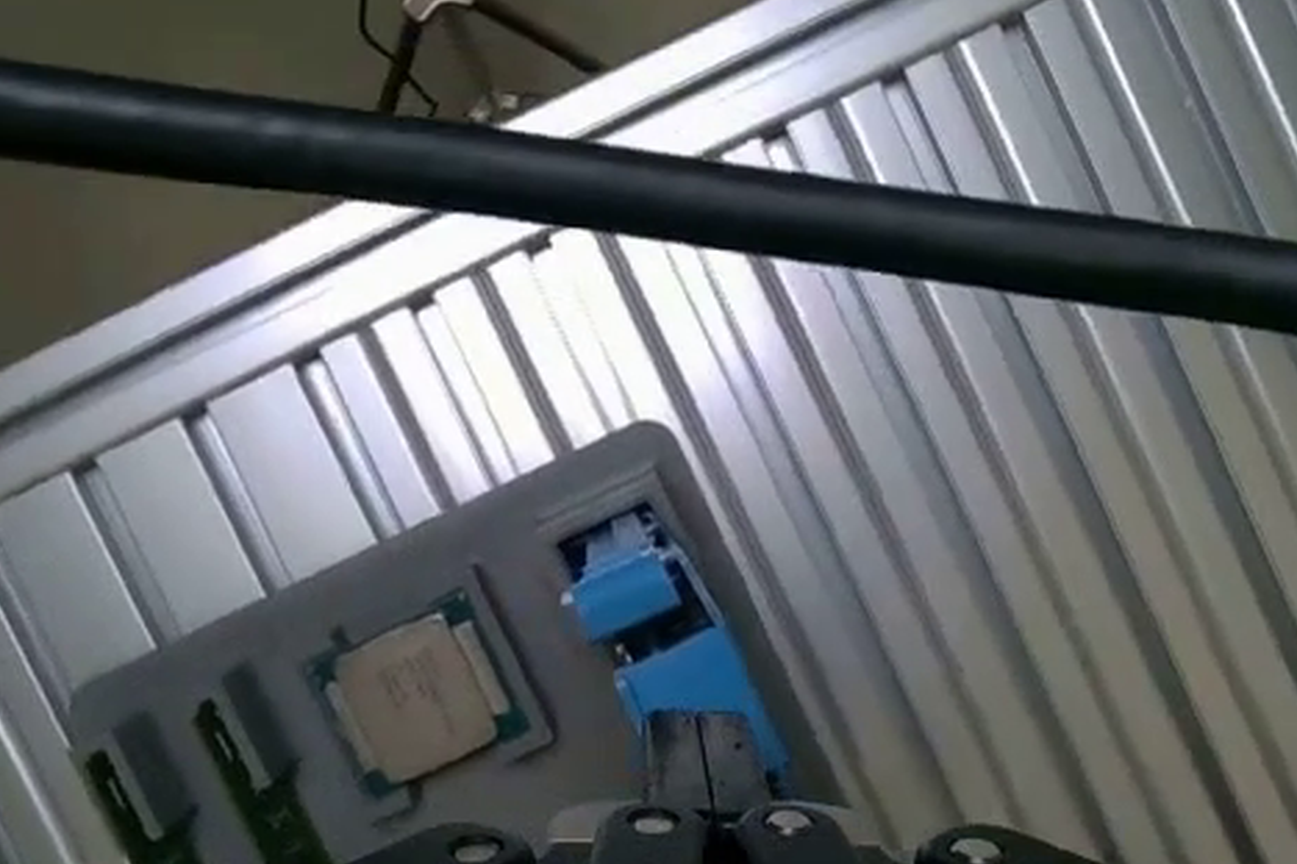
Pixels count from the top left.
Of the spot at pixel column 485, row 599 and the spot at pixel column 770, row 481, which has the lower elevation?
Of the spot at pixel column 485, row 599 and the spot at pixel column 770, row 481, the spot at pixel column 770, row 481 is lower.
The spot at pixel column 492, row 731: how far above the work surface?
Measured up from the work surface, the spot at pixel column 492, row 731 is at 21 millimetres.
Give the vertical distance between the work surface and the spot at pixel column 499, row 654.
The spot at pixel column 499, row 654 is 19 millimetres above the work surface.
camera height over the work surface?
The camera is 338 millimetres above the work surface.
